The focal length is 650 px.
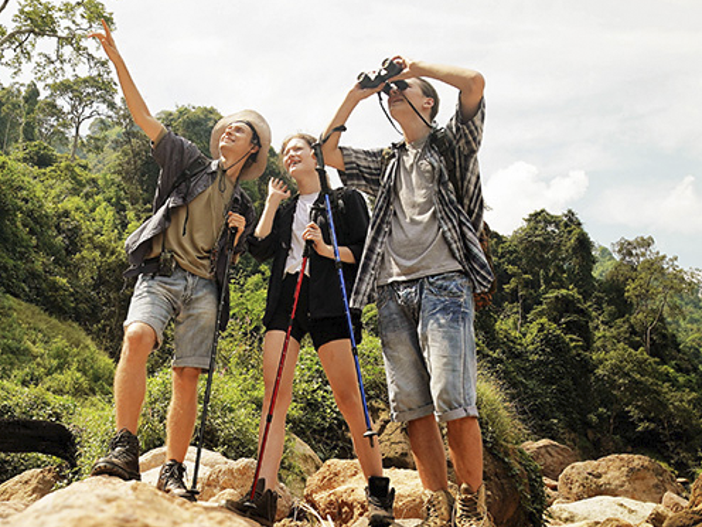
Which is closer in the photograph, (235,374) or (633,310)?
(235,374)

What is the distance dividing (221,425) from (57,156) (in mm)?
30681

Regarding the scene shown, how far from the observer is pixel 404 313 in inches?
138

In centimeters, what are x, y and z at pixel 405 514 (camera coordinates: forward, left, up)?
(527, -37, -192)

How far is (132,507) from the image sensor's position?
2348mm

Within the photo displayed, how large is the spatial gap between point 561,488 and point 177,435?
11046 millimetres

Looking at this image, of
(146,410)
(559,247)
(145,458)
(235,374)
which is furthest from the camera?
(559,247)

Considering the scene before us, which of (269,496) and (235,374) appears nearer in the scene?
(269,496)

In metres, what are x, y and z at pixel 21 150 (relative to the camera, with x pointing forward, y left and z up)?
(31.58, 17.19, 5.85)

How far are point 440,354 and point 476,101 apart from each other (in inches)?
58.0

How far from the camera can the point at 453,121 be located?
3789 millimetres

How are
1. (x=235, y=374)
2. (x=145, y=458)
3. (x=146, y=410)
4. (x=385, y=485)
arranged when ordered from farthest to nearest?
(x=235, y=374)
(x=146, y=410)
(x=145, y=458)
(x=385, y=485)

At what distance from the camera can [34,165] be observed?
107 ft

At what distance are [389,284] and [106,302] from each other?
23.0 metres

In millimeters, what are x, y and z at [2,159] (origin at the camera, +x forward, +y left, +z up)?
(21950, 12699, 3767)

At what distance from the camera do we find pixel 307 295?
3745 mm

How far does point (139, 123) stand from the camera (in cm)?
383

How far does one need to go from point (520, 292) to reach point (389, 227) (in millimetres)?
30349

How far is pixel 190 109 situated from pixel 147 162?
33.8ft

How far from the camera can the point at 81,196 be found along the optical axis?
3001cm

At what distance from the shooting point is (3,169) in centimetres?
2159

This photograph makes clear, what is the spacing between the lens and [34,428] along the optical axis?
4.96m
